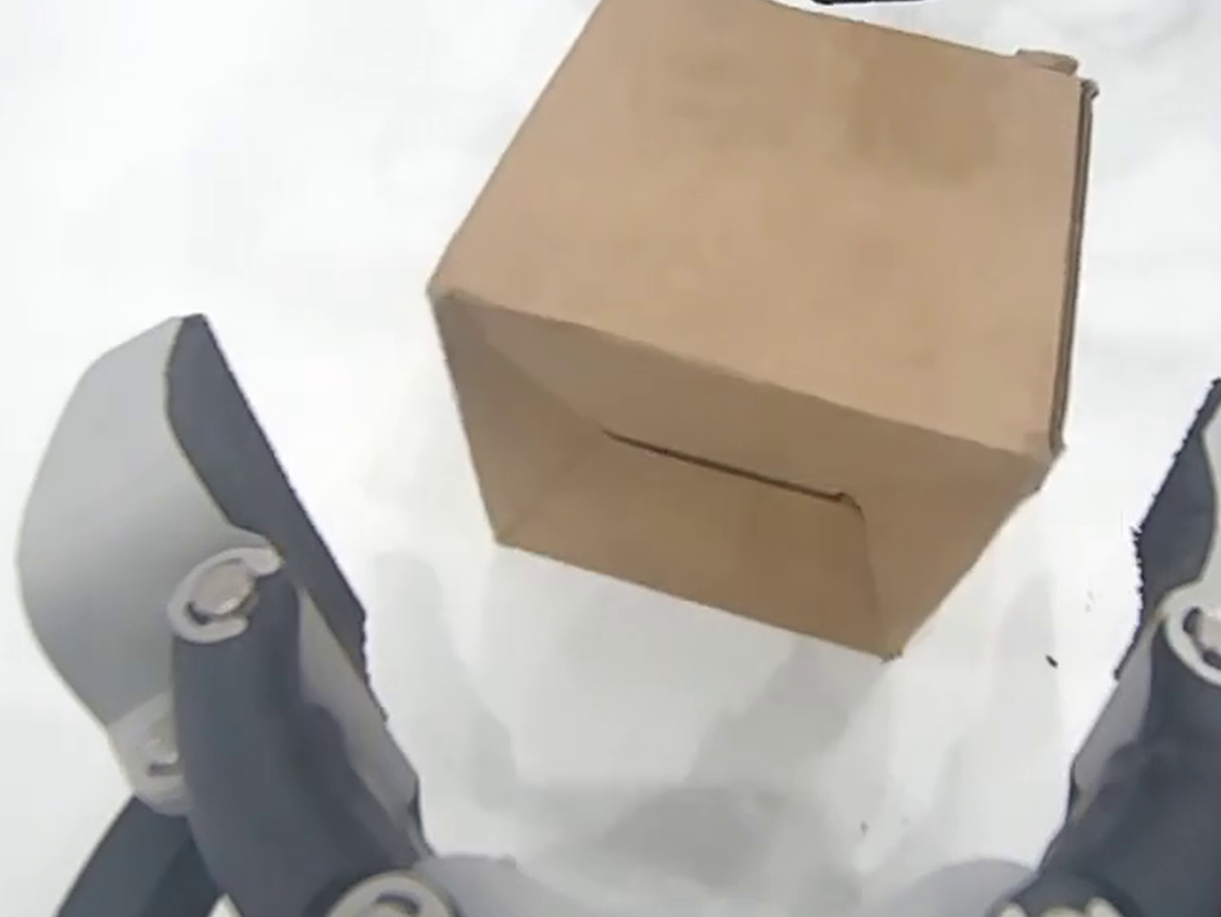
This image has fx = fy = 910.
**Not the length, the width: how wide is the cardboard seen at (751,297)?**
8.0 centimeters

